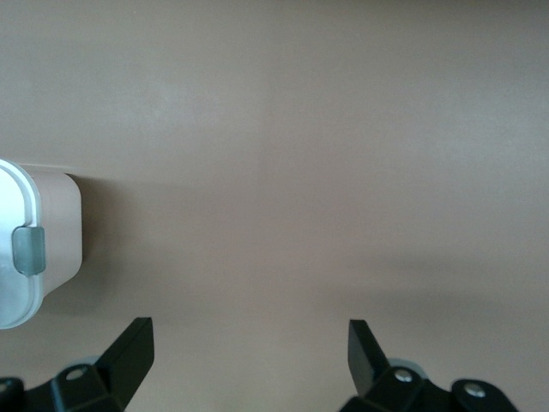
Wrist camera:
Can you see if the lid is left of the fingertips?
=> yes
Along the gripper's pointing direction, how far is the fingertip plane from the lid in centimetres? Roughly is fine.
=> ~26 cm
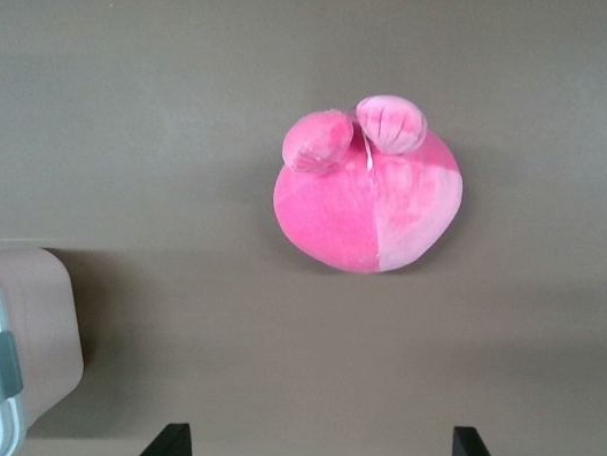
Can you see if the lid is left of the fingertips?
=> yes
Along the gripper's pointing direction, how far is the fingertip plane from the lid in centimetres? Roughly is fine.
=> ~26 cm
